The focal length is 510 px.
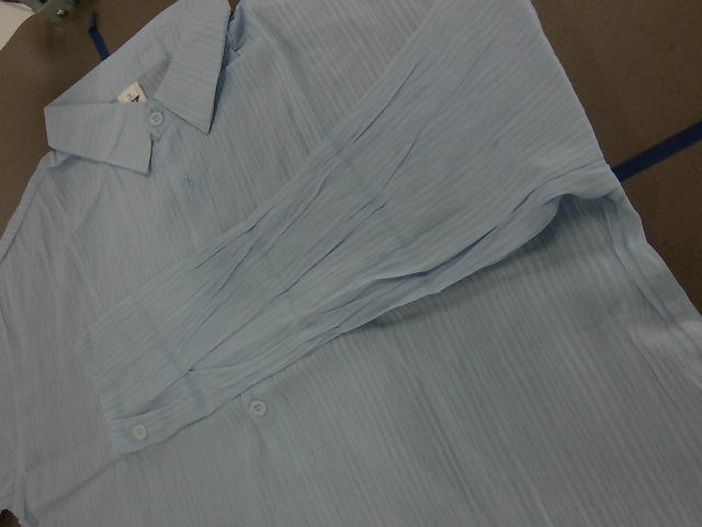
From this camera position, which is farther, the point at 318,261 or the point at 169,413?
the point at 169,413

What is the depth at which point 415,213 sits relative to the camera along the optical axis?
0.345 m

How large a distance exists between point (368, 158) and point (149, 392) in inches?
10.21

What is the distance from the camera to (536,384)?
1.035 ft

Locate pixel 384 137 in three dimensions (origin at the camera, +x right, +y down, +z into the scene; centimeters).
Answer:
(2.3, -8.8, 35.8)

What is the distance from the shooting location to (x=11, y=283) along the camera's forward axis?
0.486m

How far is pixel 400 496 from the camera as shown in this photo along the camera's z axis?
34.1cm

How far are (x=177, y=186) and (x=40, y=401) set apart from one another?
0.241 m

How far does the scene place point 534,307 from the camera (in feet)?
1.038

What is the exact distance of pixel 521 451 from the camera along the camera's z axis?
0.316m

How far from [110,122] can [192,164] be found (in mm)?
100

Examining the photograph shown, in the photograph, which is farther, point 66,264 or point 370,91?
point 66,264

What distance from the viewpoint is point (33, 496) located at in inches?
18.05

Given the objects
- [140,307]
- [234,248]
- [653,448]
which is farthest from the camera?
[140,307]

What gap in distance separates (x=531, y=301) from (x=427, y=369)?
3.18 inches

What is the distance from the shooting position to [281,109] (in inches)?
15.39

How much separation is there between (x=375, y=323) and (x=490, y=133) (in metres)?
0.147

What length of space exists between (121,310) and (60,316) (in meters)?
0.072

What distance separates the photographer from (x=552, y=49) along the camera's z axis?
12.25 inches

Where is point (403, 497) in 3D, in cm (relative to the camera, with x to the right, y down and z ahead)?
(3.4, 15.9, 34.1)

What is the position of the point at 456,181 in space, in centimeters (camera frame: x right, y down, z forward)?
(6.9, -5.3, 33.6)

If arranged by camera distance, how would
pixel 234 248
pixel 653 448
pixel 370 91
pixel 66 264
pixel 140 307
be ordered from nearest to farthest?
1. pixel 653 448
2. pixel 370 91
3. pixel 234 248
4. pixel 140 307
5. pixel 66 264

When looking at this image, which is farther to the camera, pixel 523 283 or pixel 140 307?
pixel 140 307
